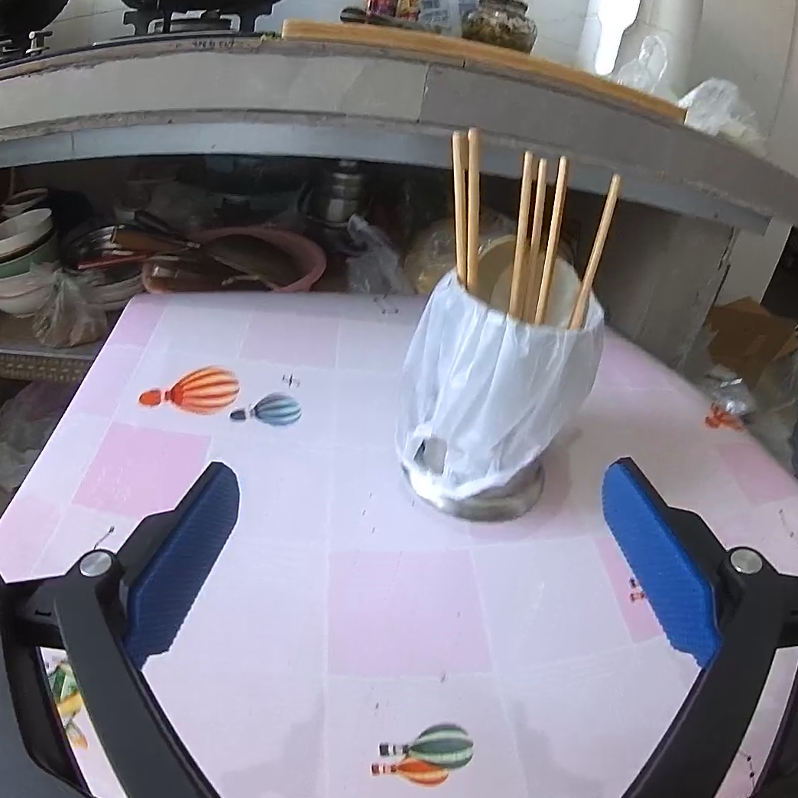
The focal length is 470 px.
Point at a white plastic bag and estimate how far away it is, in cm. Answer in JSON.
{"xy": [493, 385], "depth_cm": 25.7}
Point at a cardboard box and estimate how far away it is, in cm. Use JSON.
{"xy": [752, 337], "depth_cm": 95.3}
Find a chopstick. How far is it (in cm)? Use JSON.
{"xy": [616, 182], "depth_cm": 28.8}
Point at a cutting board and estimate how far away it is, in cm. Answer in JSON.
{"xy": [442, 47], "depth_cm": 36.6}
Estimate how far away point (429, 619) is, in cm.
25.5
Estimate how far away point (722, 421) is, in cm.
47.9
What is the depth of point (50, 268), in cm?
55.3
